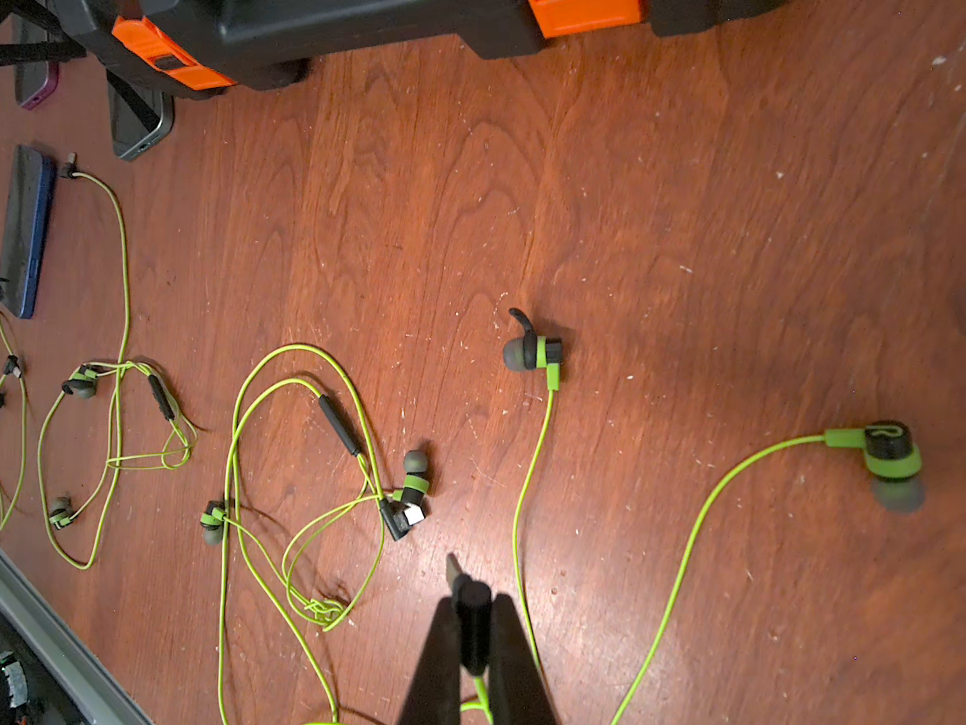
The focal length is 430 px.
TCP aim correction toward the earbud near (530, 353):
2 centimeters to the right; 2 centimeters up
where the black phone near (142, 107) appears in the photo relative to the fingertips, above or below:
above
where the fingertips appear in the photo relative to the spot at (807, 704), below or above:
above
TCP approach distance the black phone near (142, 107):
30 centimeters
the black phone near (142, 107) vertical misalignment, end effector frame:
11 centimeters up
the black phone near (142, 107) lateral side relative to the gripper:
left
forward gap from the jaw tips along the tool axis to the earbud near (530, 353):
10 centimeters
